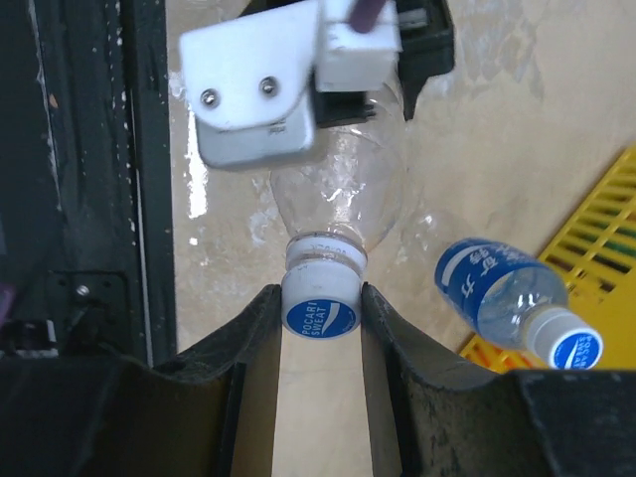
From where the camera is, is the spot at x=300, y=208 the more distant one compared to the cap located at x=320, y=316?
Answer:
Yes
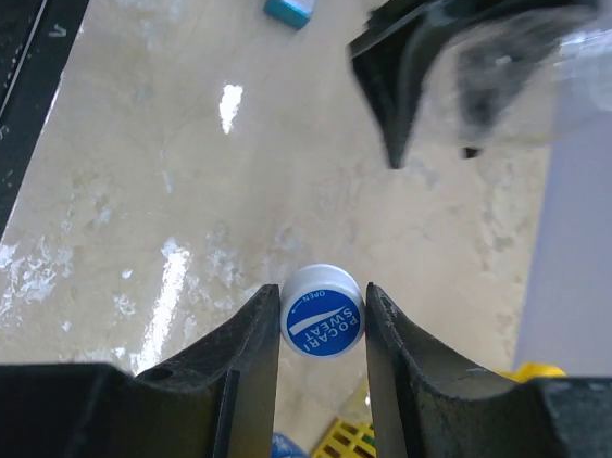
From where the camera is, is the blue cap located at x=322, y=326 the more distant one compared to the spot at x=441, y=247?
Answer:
No
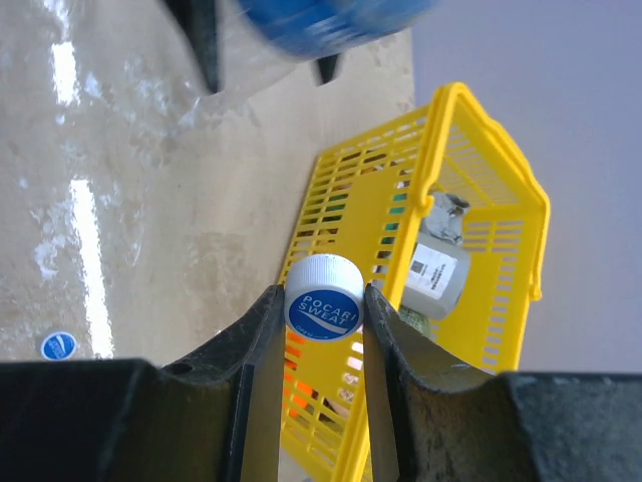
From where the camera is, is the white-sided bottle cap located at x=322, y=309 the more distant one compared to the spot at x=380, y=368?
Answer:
Yes
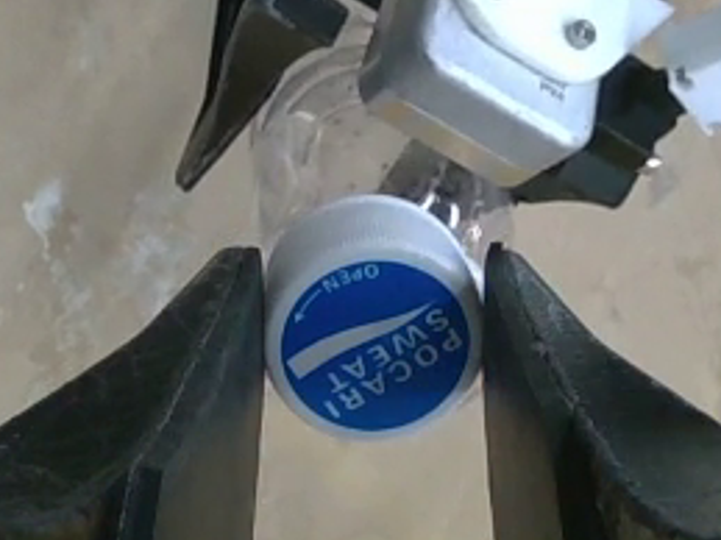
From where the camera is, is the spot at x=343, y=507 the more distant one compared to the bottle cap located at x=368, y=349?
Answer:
Yes
